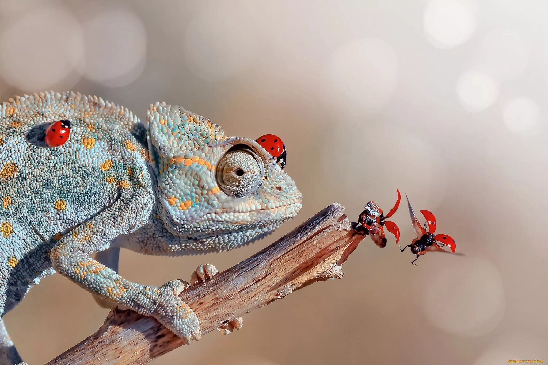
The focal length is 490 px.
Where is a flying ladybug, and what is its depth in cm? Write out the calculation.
Location: (427, 236)
Endpoints: (405, 194), (438, 251)
Size in the image = √((438 - 405)² + (251 - 194)²) = 66 px
Physical size ≈ 1.5 cm
Distance from the camera = focal length · physical size / size in the image = 490 · 1.5 / 66 = 11.1 cm
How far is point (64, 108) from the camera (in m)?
0.114
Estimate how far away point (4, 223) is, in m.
0.107
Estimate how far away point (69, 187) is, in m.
0.107
